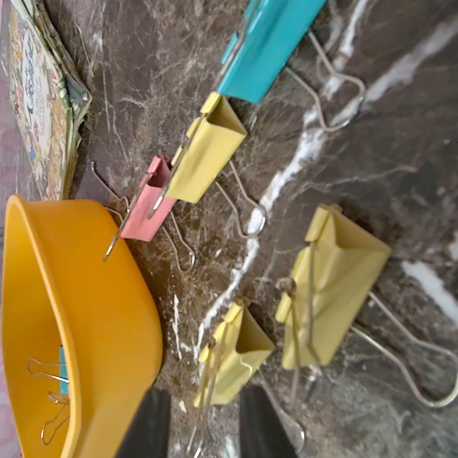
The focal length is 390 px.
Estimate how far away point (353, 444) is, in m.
0.14
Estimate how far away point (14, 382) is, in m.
0.39
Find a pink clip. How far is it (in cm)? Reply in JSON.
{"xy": [142, 225], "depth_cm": 23.4}
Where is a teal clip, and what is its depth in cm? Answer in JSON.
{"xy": [285, 6], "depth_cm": 13.0}
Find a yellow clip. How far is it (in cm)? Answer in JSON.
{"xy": [350, 256], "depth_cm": 11.9}
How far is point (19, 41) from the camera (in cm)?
44.9
